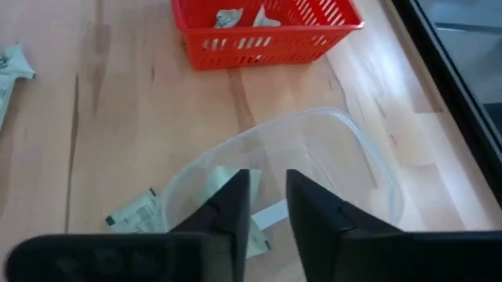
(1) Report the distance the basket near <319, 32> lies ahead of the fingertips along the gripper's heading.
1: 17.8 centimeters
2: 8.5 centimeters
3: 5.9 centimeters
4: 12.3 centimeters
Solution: 4
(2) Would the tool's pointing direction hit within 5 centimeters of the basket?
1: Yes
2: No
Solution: 2
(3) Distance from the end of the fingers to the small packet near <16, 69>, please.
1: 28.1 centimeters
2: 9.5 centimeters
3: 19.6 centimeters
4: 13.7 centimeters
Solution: 3
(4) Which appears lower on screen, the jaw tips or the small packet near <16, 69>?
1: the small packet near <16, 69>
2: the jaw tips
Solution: 2
